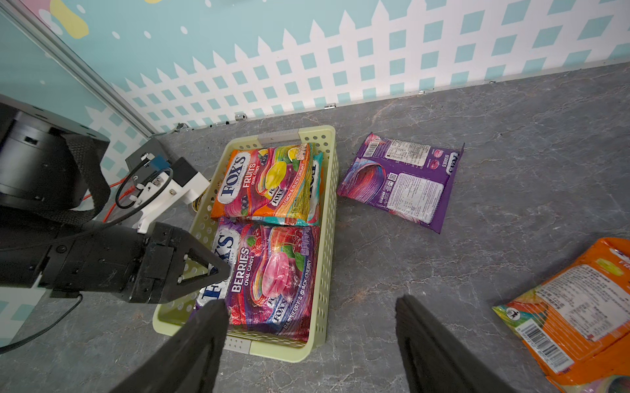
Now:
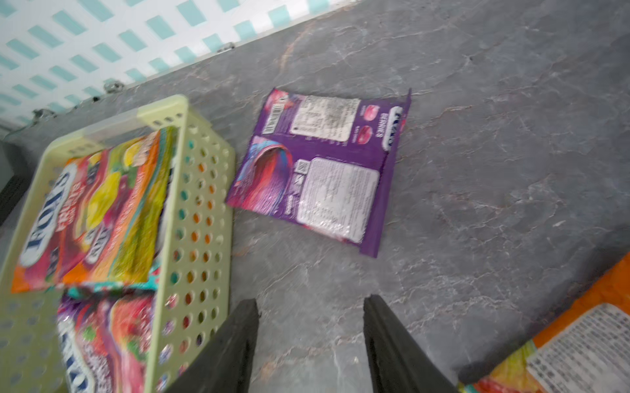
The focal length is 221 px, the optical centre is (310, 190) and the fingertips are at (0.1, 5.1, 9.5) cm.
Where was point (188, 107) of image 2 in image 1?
[334, 132]
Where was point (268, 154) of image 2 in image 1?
[369, 167]
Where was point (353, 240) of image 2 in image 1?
[425, 221]
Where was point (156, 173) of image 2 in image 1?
[308, 166]
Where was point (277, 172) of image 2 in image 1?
[375, 178]
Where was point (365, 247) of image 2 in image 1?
[432, 226]
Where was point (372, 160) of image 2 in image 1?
[439, 178]
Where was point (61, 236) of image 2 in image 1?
[247, 190]
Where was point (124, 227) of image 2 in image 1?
[296, 190]
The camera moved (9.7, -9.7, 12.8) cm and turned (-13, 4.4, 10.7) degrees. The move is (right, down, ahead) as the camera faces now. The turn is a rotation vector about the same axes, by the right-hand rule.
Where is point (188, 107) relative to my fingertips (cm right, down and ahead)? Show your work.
Match in image 1: (334, 132)
Lens distortion: small
Corrected for the turn = (334, 132) rotated by (13, -4.4, -10.7) degrees = (301, 72)
Parallax in x = 301 − 188 = 113 px
Pixels from centre = 301 − 310 = -9 px
Depth = (focal length × move right − pixels from centre × move ahead) ÷ parallax = (221 × 9.7 − (-9) × 12.8) ÷ 113 = (2143.7 − (-115.2)) ÷ 113 = 2258.9 ÷ 113 = 20.0 cm
Right of the camera ≈ -11.0 cm
Down from the camera ≈ -7.0 cm
From the fingertips = (right, down, depth) − fingertips = (-11.0, -7.0, 20.0) − (0.1, 5.1, 9.5) = (-11.1, -12.1, 10.5) cm
If I closed now, would that point be between the fingertips? no
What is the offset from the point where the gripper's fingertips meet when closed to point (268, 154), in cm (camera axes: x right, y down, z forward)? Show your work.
Match in image 1: (369, 167)
Lens distortion: small
Corrected for the turn = (369, 167) rotated by (13, -4.4, -10.7) degrees = (344, 106)
Parallax in x = 344 − 268 = 76 px
Pixels from centre = 344 − 310 = 34 px
Depth = (focal length × move right − pixels from centre × move ahead) ÷ parallax = (221 × 9.7 − 34 × 12.8) ÷ 76 = (2143.7 − 435.2) ÷ 76 = 1708.5 ÷ 76 = 22.5 cm
Right of the camera ≈ -4.2 cm
Down from the camera ≈ -3.5 cm
From the fingertips = (right, down, depth) − fingertips = (-4.2, -3.5, 22.5) − (0.1, 5.1, 9.5) = (-4.3, -8.6, 13.0) cm
If I closed now, would that point be between the fingertips? no
